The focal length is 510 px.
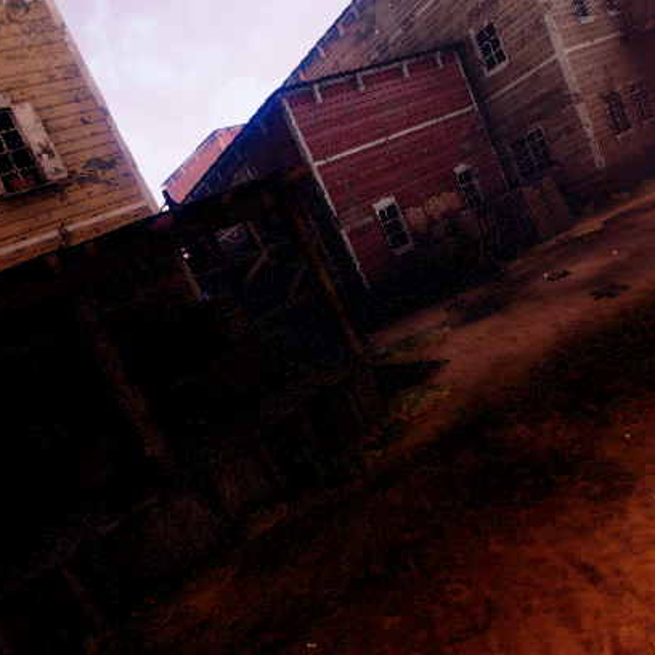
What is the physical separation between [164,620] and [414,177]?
15291mm

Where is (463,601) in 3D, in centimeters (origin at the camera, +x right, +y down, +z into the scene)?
(92, 188, 345)

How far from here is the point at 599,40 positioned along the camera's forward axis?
18.9 metres

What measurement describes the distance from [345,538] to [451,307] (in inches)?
374

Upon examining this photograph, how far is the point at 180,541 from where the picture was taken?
5551 mm

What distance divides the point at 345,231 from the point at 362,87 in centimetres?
462

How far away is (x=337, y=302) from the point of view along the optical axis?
739cm

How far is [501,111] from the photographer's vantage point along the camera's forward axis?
19.5 m

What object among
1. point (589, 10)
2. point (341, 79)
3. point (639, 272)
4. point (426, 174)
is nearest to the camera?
point (639, 272)

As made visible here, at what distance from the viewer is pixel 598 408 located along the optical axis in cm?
530

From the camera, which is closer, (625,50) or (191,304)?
(191,304)

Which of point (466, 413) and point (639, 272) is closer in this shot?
point (466, 413)

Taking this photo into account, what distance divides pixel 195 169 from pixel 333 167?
25920 millimetres

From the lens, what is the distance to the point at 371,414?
737 cm

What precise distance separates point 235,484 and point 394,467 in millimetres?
1915

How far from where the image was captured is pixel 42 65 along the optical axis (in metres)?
9.35

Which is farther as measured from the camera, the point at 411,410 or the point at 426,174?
the point at 426,174

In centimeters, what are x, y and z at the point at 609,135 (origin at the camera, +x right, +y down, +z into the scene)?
(915, -619, 1841)

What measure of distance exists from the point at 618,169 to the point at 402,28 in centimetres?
955

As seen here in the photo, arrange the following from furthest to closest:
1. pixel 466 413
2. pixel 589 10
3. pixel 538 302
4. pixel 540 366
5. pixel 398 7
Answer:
pixel 398 7
pixel 589 10
pixel 538 302
pixel 540 366
pixel 466 413

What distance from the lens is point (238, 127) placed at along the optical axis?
37.0 metres

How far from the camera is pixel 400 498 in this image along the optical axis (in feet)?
17.0

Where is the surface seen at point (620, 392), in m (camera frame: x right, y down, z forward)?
(2.94, 0.69, 5.44)
